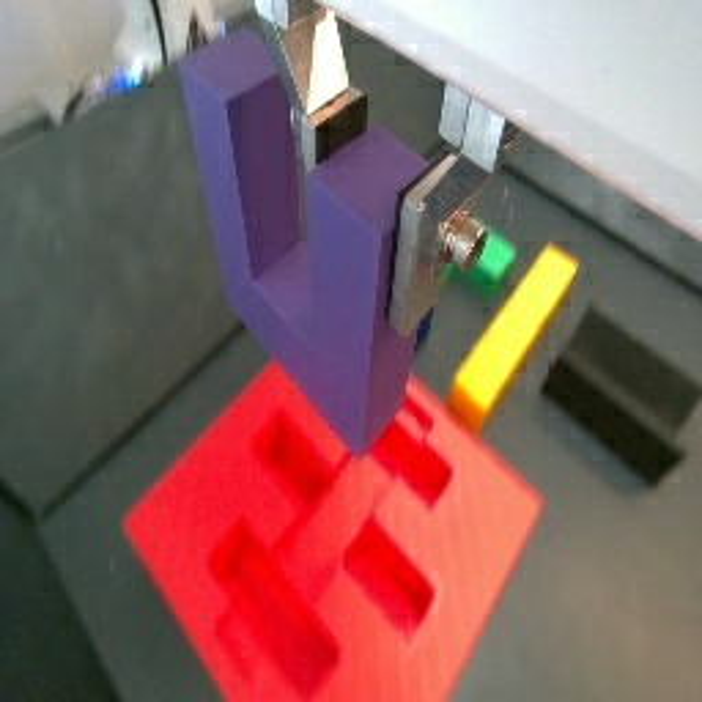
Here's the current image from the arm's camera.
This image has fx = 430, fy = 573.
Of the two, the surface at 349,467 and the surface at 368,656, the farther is the surface at 349,467.
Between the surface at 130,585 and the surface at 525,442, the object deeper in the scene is the surface at 525,442.
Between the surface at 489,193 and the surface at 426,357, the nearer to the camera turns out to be the surface at 426,357.
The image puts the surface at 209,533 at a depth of 319 millimetres.
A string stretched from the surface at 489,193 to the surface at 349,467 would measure 393 millimetres.
